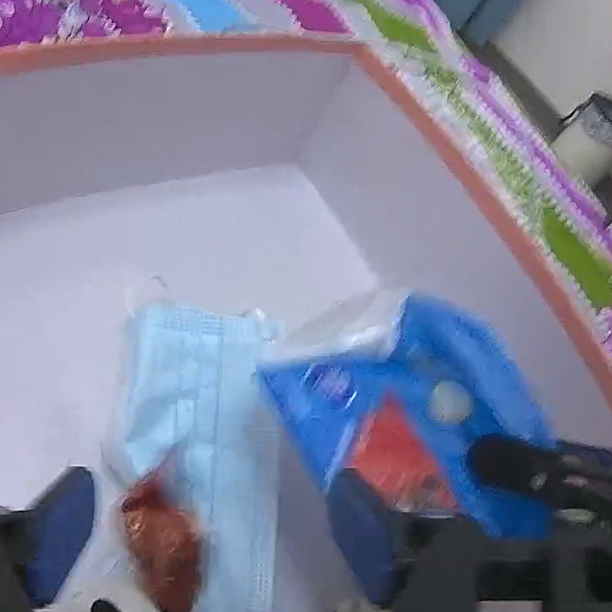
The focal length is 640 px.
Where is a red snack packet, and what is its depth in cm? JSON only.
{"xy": [161, 530], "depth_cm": 24.7}
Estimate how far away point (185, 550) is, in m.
0.247
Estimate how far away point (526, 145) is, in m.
0.634
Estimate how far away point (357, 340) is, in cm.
26.1
